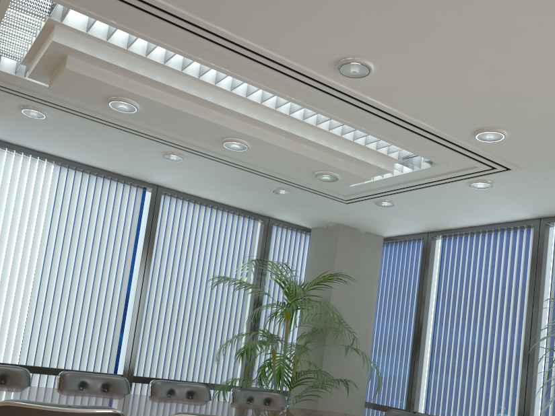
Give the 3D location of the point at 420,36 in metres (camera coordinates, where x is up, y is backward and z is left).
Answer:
(0.92, -3.40, -0.77)

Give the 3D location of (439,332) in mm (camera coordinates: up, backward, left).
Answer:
(-1537, -7258, -2000)

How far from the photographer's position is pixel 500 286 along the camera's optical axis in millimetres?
6716

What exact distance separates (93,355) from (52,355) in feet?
1.47

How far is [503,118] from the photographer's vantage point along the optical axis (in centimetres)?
425

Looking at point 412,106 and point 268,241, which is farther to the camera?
point 268,241

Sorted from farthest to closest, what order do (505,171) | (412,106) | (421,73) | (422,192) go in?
(422,192) → (505,171) → (412,106) → (421,73)

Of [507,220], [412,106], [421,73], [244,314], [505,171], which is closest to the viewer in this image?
[421,73]

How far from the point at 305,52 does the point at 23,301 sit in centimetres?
421

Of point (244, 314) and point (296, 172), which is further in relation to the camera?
point (244, 314)

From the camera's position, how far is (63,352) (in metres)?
6.31

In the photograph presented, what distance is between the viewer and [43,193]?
254 inches

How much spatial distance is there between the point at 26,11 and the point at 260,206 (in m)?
4.17

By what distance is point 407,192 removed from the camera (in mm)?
6113

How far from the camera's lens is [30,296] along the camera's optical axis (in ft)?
20.3

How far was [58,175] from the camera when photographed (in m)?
6.62

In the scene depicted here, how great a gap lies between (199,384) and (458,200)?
127 inches

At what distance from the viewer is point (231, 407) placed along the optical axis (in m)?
4.78

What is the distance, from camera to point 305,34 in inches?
139

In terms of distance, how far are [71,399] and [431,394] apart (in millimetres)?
4676

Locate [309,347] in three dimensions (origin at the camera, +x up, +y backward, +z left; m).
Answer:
(-1.82, -7.66, -0.42)

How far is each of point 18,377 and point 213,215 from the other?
349 centimetres

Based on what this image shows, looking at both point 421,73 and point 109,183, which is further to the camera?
point 109,183
